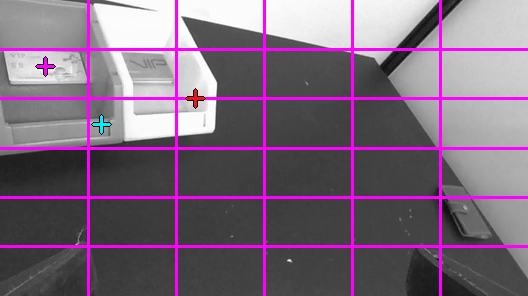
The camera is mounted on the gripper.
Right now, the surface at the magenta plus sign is forty-four centimetres from the gripper tips.
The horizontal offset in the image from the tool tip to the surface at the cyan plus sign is seventeen centimetres left.
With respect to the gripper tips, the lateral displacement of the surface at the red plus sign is eight centimetres left.
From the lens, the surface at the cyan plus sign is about thirty-seven centimetres away.
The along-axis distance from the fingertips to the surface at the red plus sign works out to thirty-eight centimetres.
